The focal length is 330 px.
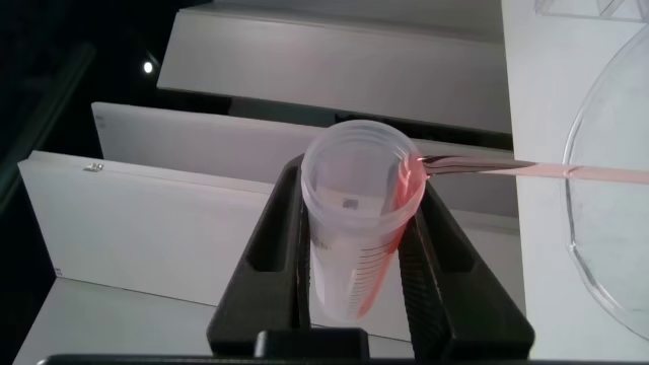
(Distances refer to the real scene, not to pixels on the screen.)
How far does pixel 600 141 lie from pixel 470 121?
1.281 metres

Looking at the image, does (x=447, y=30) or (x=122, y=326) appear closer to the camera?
(x=122, y=326)

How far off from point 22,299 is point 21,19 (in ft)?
5.906

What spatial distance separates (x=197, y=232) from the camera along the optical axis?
90.8 cm

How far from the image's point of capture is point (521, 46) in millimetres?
362

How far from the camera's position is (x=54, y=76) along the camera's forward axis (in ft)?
7.627

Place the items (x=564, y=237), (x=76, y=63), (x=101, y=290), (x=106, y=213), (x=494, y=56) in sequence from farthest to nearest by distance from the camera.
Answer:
(x=76, y=63), (x=494, y=56), (x=101, y=290), (x=106, y=213), (x=564, y=237)

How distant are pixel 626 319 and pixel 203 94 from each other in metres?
1.623

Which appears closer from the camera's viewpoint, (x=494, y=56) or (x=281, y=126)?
(x=281, y=126)

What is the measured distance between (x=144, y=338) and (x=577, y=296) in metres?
1.118

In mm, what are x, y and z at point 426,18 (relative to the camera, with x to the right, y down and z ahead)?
(611, -918, 1840)

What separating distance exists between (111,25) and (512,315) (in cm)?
341.0

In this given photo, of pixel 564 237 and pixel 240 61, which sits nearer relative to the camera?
pixel 564 237

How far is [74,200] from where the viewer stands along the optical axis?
37.16 inches

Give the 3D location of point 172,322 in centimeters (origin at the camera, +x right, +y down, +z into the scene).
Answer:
(-44.9, 43.7, 100.4)

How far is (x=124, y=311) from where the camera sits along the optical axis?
103.1cm

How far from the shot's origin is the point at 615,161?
8.34 inches

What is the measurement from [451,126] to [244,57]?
98.9cm

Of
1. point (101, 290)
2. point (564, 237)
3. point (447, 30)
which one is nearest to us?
point (564, 237)

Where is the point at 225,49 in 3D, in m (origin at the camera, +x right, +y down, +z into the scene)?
(-0.438, -0.624, 1.543)

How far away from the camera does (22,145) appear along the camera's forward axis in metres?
2.168

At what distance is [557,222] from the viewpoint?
0.845 feet

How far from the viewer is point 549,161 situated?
28.2 centimetres
